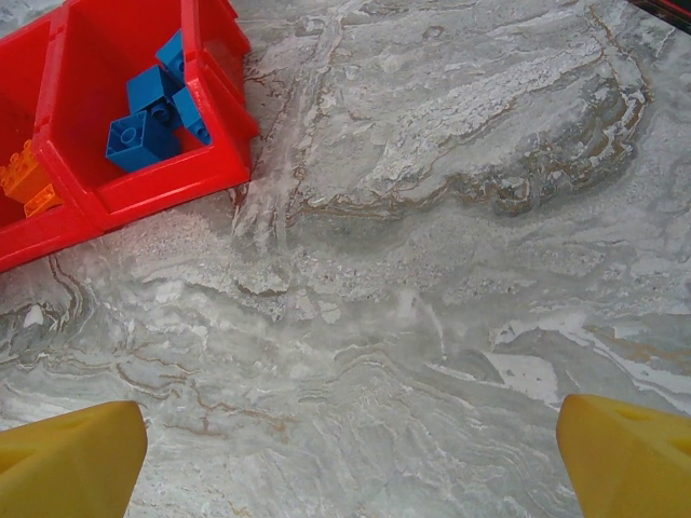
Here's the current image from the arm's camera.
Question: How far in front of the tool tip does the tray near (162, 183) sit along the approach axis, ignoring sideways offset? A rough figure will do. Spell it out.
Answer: two hundred three millimetres

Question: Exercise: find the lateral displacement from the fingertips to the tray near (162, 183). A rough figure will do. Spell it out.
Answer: one hundred twenty-two millimetres to the left

